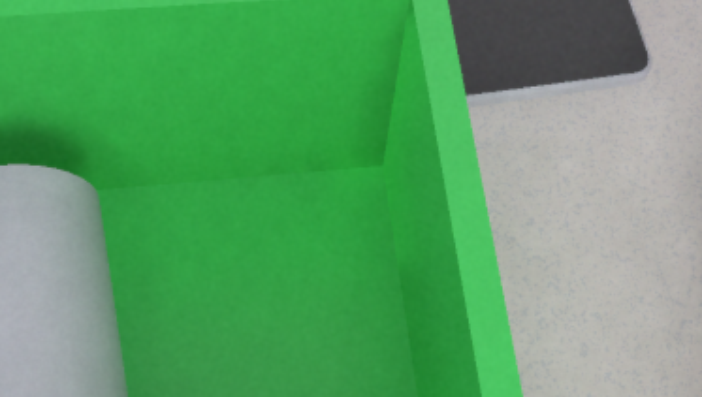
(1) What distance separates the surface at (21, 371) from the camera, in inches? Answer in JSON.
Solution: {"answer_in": 14.7}
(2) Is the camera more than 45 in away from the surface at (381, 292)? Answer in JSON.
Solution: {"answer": false}
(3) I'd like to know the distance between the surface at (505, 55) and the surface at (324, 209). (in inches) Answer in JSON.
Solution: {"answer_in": 4.0}
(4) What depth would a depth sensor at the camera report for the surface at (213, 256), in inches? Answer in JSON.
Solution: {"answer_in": 19.0}
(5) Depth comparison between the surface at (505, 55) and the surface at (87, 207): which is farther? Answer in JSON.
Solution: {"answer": "surface at (505, 55)"}
